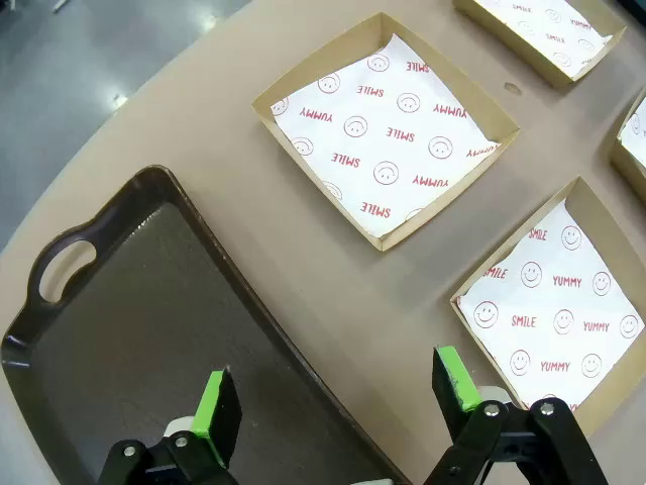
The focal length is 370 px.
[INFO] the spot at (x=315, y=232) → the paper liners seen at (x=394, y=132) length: 9.4 centimeters
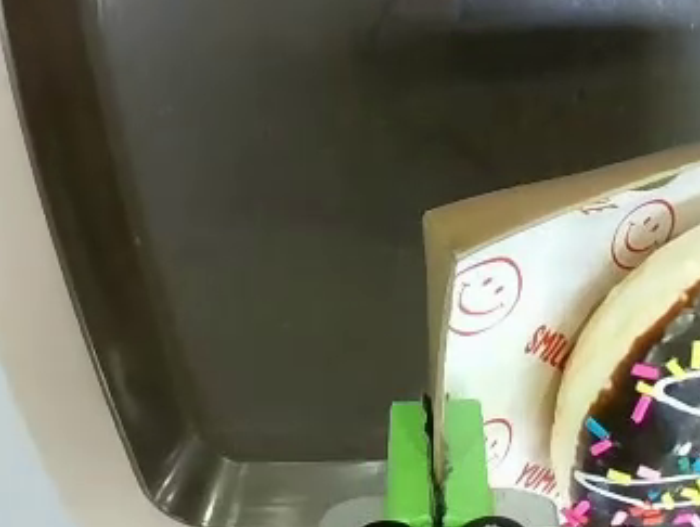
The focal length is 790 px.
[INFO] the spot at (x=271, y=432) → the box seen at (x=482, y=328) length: 19.3 centimeters
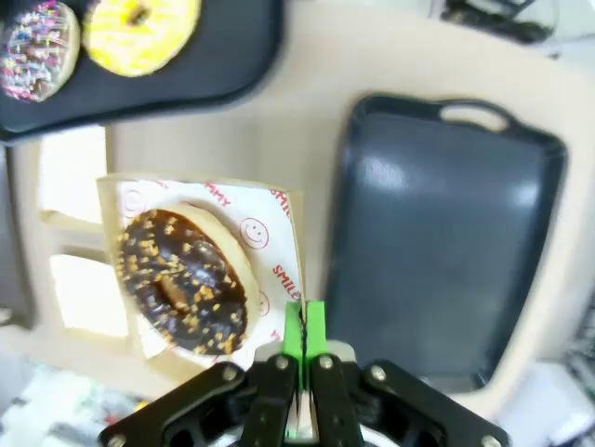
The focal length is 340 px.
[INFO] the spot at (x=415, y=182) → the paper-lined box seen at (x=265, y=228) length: 25.4 centimeters
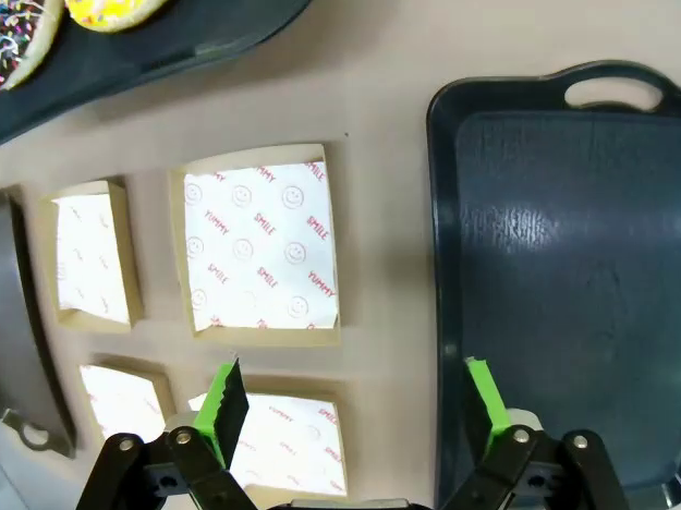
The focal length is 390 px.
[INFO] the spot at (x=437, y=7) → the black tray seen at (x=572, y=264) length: 21.6 centimeters
